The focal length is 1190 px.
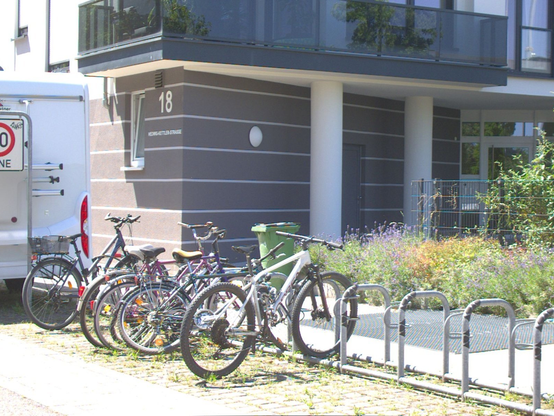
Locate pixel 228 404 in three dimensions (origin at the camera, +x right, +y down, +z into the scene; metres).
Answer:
(-0.32, 1.29, 7.89)

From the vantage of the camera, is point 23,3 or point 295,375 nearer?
point 295,375

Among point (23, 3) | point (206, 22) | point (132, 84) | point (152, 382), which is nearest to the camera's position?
point (152, 382)

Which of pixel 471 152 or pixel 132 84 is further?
pixel 471 152

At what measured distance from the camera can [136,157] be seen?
2087 centimetres

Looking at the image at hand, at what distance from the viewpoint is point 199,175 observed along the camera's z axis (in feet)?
62.8

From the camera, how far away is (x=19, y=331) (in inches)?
459

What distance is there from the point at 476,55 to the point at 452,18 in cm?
191

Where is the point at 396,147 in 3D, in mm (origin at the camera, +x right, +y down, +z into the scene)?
(2449, -1237, 24335)

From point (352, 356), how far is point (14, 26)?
18989 mm

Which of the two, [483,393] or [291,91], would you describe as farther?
[291,91]

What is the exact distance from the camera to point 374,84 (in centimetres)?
2235

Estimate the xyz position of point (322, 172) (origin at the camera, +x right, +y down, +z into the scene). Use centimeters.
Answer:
(81, -62, 2096)

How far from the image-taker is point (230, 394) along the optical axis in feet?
26.7

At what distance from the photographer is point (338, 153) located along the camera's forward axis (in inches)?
820

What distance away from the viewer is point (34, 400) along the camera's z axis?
8.00 meters

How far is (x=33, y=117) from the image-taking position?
13299 millimetres

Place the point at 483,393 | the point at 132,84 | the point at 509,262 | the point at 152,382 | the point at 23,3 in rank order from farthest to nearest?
the point at 23,3
the point at 132,84
the point at 509,262
the point at 152,382
the point at 483,393

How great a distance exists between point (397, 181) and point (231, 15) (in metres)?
7.07

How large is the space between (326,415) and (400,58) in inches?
527

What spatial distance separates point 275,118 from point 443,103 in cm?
445

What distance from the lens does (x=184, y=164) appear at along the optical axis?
19.3m

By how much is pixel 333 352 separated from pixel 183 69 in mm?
10367
